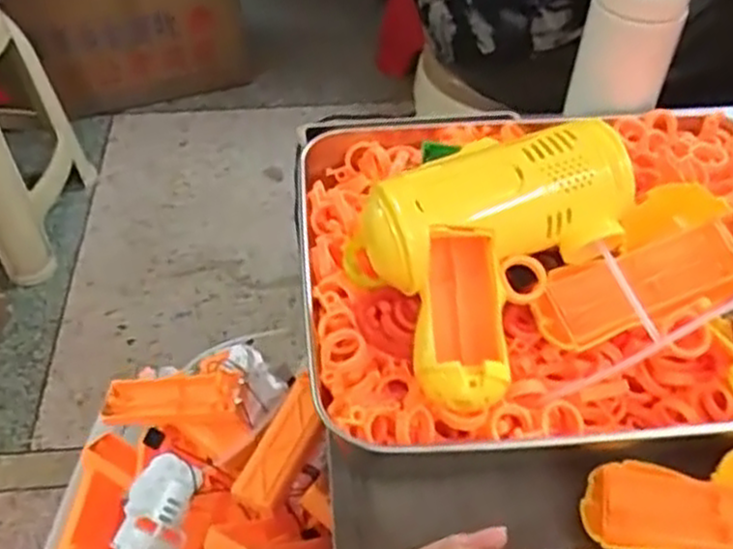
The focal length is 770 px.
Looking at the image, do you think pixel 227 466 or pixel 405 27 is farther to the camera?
pixel 405 27

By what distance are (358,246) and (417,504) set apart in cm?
13.6

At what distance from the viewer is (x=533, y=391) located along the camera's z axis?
1.217ft

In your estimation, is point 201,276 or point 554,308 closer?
point 554,308

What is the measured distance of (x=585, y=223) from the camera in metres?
0.375

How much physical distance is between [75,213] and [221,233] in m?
0.326

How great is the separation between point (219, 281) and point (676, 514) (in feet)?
3.785

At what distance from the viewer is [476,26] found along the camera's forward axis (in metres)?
0.979

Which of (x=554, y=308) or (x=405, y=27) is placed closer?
(x=554, y=308)

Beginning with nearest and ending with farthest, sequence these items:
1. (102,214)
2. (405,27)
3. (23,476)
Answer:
(23,476) → (102,214) → (405,27)

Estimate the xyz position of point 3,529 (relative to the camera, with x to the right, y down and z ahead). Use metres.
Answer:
(-0.518, 0.364, 1.094)

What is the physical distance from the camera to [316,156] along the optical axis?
19.64 inches

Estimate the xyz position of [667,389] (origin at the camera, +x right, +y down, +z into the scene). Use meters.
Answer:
(0.159, 0.060, 0.404)

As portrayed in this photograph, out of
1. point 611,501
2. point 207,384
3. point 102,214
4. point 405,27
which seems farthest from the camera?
point 405,27

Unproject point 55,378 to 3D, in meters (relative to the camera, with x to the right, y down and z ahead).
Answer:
(-0.511, 0.171, 1.259)

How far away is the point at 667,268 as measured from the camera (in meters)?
0.393

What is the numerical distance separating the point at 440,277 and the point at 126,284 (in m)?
1.155

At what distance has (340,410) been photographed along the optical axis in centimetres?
35.8

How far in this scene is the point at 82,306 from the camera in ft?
4.585

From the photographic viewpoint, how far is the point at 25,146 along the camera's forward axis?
1.593 m

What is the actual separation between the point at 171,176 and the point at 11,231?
0.353m

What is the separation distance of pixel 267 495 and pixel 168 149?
132.5 centimetres

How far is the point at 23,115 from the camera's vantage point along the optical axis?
1514 millimetres
